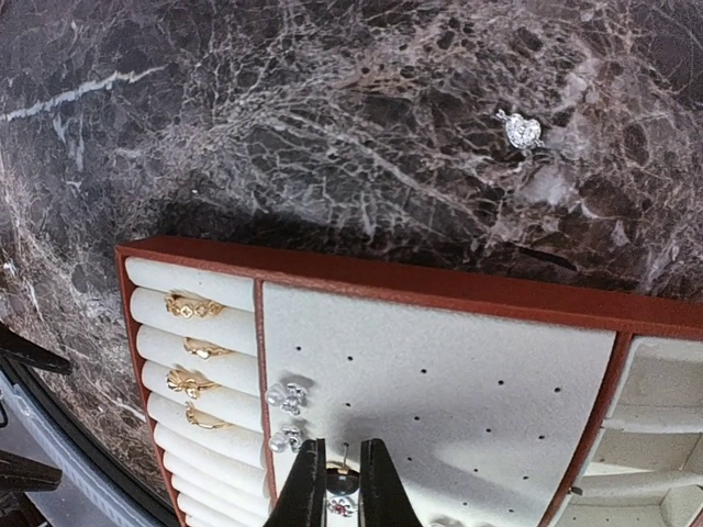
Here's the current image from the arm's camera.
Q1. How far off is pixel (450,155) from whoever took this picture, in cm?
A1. about 9.4 centimetres

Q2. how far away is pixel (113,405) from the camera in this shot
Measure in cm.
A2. about 18.5 centimetres

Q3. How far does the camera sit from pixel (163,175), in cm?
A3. about 13.0 centimetres

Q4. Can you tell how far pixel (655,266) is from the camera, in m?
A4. about 0.079 metres

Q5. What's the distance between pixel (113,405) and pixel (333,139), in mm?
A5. about 196 millimetres

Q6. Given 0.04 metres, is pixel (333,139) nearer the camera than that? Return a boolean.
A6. false

